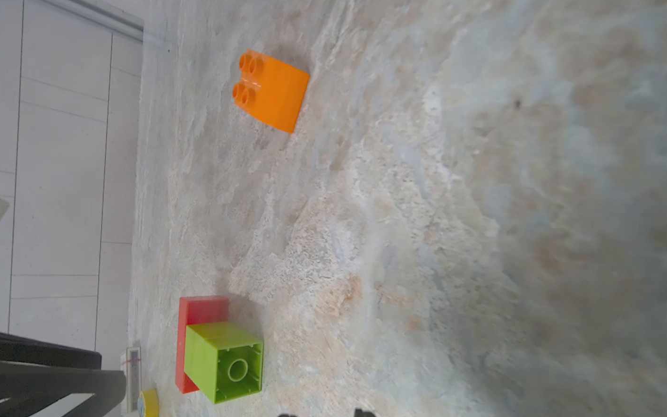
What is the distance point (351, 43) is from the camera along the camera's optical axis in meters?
0.167

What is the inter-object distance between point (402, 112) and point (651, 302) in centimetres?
9.6

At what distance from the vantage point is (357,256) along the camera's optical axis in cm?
14.7

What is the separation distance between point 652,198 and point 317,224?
127mm

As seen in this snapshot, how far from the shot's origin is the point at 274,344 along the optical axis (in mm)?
192

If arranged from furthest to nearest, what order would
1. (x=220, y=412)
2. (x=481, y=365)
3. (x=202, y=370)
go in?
(x=220, y=412), (x=202, y=370), (x=481, y=365)

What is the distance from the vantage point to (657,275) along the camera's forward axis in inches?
2.96

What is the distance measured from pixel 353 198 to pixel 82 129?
0.656 metres

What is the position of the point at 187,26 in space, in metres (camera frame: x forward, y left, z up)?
(0.389, 0.171, 0.196)

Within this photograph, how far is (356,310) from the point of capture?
0.472 ft

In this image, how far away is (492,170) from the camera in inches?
4.19

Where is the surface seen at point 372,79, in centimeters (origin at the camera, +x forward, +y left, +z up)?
(15.3, -1.7, 5.4)

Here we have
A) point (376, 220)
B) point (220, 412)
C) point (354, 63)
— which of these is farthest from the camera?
point (220, 412)

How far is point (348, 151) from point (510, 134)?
2.92 inches

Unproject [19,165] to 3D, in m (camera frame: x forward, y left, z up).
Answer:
(0.527, 0.530, 0.067)

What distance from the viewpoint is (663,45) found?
0.081 metres

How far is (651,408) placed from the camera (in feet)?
0.236

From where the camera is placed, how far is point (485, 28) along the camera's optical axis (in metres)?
0.114

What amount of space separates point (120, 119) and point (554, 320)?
748 millimetres

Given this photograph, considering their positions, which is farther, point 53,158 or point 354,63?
point 53,158

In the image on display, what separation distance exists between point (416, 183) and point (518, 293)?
0.169 feet

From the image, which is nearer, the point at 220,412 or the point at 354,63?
the point at 354,63

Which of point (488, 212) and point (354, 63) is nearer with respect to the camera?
point (488, 212)
